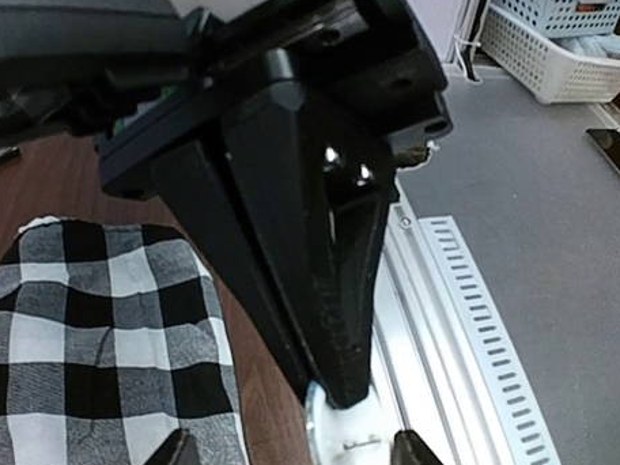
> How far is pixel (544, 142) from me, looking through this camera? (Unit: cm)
About 56.2 cm
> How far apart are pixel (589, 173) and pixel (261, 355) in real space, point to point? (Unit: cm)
About 48.1 cm
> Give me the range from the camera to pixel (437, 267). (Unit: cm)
About 40.7 cm
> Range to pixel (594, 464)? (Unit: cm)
About 28.7 cm
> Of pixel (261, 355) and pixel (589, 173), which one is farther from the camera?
Pixel (589, 173)
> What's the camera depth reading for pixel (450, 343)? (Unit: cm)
About 35.6 cm
